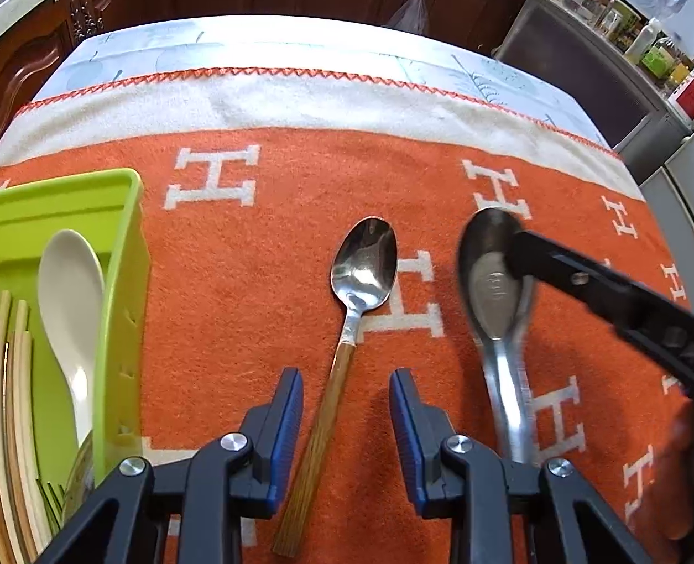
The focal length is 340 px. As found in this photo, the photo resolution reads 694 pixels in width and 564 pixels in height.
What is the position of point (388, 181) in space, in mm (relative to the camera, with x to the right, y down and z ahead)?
(23, -57, 184)

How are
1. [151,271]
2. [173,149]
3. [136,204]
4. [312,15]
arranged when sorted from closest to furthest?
[136,204], [151,271], [173,149], [312,15]

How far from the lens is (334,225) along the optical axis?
0.163 m

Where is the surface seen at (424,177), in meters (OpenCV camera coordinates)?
(0.046, -0.062, 0.193)

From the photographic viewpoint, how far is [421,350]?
14.5cm

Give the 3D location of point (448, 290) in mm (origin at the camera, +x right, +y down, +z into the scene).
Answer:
(50, 4, 162)

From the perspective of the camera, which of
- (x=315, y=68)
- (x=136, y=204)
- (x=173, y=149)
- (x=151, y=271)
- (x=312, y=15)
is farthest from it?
(x=312, y=15)

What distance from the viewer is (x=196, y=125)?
0.175 m

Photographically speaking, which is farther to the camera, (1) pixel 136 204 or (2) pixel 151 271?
(2) pixel 151 271

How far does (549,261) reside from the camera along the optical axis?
123 mm

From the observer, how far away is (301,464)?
0.360 ft

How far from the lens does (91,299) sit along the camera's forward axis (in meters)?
0.102

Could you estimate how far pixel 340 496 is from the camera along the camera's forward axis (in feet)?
0.364

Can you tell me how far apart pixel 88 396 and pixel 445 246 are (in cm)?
17.9

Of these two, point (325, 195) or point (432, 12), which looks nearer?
point (325, 195)

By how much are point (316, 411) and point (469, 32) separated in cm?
118.9

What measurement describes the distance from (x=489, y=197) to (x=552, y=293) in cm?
7.2

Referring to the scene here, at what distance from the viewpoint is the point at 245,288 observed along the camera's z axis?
139 mm

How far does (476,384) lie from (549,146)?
248 millimetres

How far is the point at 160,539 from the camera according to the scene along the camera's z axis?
0.054 metres

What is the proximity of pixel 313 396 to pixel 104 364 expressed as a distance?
78 mm

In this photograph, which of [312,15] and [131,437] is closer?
[131,437]

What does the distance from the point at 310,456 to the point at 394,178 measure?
0.149 meters
